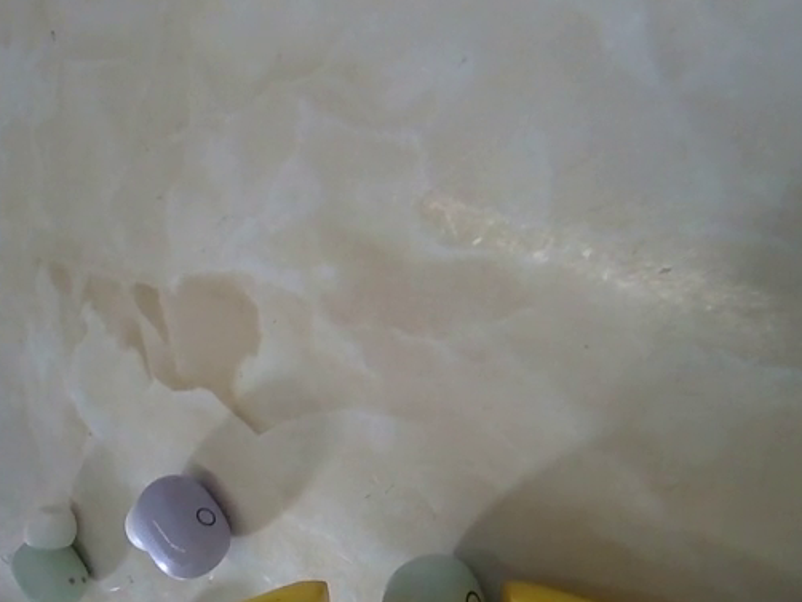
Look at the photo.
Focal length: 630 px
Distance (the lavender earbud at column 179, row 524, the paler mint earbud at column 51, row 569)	6.4 centimeters.
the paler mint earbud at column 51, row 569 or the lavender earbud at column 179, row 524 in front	The lavender earbud.
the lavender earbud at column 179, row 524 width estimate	2.1 centimeters.
